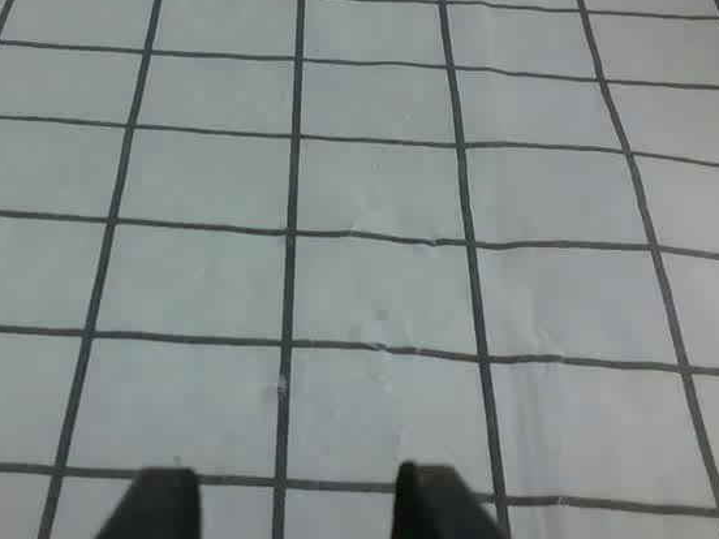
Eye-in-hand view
> The spot at (276, 373) — depth?
Options: 28 inches | 7 inches | 18 inches | 11 inches
11 inches
> Which of the spot at (541, 511) or the spot at (371, 214) is the shorter distance from the camera?
Options: the spot at (371, 214) | the spot at (541, 511)
the spot at (541, 511)
> How much distance separates the camera from the spot at (236, 275)?
Options: 5 inches | 12 inches | 2 inches | 26 inches
12 inches
> Check which of the spot at (318, 425) and the spot at (155, 492) is farther from the camera.
Options: the spot at (318, 425) | the spot at (155, 492)
the spot at (318, 425)
> Is the spot at (689, 318) less than 23 inches out from the lens?
Options: Yes | No
Yes
